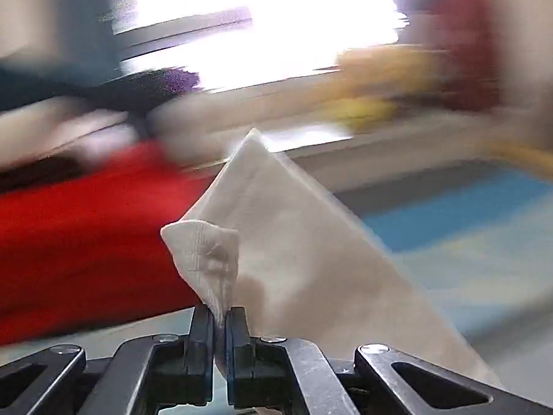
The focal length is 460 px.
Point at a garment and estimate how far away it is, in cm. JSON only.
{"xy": [72, 256], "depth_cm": 69.8}
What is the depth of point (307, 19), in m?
1.934
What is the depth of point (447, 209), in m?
0.896
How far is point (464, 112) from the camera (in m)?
1.180
